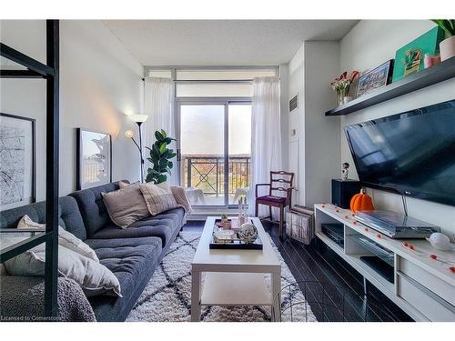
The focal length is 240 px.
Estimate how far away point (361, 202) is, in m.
2.453
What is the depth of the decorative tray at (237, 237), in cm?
181.5
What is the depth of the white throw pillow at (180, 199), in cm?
329.5
